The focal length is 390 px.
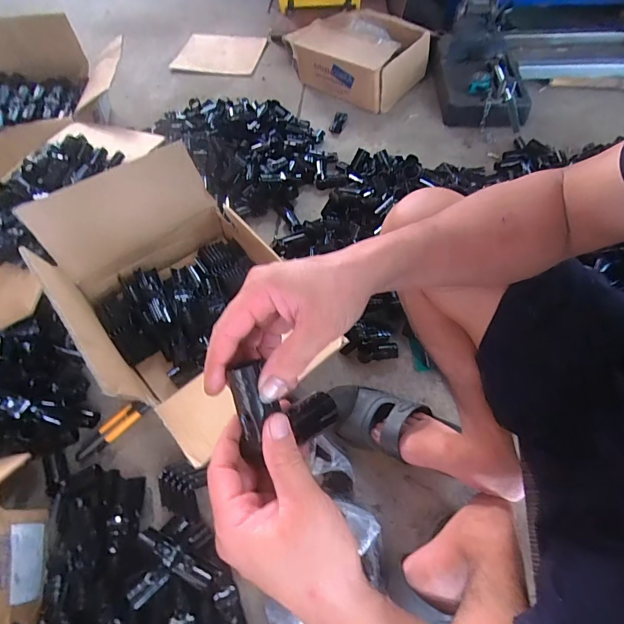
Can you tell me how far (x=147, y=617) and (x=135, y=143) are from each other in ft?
3.531

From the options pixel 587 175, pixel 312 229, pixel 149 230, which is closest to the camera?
pixel 587 175

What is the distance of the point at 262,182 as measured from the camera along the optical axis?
3.332 feet

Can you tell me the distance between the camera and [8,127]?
1151mm

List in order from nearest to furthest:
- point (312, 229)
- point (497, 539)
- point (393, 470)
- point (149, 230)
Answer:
point (497, 539)
point (393, 470)
point (149, 230)
point (312, 229)

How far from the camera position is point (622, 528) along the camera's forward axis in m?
0.370

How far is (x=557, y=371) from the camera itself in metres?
0.435

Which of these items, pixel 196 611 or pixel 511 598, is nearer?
pixel 511 598

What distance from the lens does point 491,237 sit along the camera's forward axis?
0.344 m

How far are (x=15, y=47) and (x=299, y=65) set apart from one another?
90.6cm

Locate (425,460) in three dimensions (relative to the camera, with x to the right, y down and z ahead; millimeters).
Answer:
(187, 240, 626)

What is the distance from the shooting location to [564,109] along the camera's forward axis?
1197 mm

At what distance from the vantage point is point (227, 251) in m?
0.869

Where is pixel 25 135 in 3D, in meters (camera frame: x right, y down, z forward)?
(-0.797, -0.498, 1.173)

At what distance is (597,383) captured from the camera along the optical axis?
413 mm

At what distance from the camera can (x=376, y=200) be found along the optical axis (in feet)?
2.724

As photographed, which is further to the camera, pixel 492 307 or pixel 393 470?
pixel 393 470

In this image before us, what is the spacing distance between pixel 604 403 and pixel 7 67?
6.285 feet

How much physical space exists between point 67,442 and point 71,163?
62.8cm

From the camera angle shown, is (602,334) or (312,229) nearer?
(602,334)

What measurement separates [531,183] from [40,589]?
33.59 inches

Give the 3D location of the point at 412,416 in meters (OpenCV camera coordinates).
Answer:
(0.185, 0.187, 0.697)

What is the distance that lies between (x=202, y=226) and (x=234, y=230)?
0.067 meters
